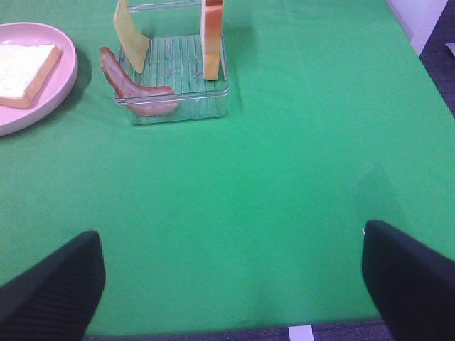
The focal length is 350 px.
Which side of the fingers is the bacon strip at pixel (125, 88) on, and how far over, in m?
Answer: Best guess: 0.113 metres to the left.
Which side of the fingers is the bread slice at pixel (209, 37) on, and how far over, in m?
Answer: Best guess: 0.014 metres to the left.
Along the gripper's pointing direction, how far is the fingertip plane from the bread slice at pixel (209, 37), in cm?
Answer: Roughly 34.9 centimetres ahead of the tips.
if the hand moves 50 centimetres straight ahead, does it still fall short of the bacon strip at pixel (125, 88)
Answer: No.
